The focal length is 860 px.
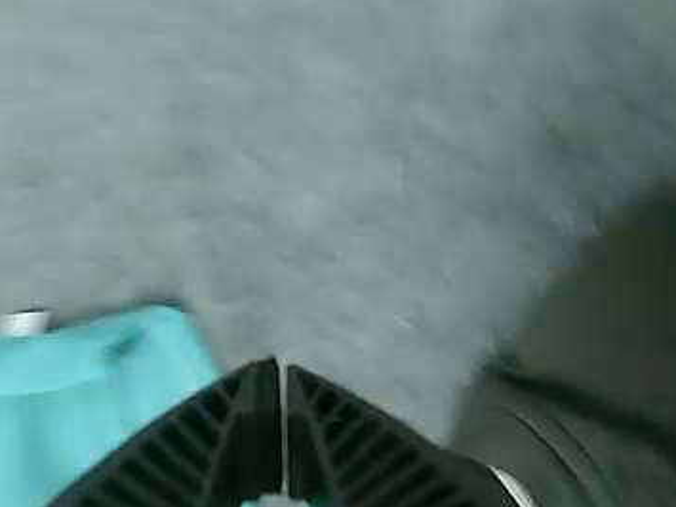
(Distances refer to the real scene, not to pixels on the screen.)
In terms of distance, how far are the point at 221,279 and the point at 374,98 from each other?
3.05 inches

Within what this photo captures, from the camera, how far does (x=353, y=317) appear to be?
28.1 cm

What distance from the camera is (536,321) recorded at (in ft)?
0.916

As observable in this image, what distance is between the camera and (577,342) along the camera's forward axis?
278mm

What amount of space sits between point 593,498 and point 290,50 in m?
0.171

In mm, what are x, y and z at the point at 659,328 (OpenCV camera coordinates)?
(100, 23, 275)

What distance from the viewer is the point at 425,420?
0.920 ft

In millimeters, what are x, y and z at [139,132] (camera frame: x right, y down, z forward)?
(-66, -40, 287)

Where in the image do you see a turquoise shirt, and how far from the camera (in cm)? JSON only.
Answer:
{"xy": [10, 427], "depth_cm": 29.2}

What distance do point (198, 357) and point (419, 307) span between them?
2.90 inches

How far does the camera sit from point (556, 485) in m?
0.278

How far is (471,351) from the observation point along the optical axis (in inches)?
11.01

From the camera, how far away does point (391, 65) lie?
0.275 meters

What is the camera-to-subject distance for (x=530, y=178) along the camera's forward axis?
0.892 feet

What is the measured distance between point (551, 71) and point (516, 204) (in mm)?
42
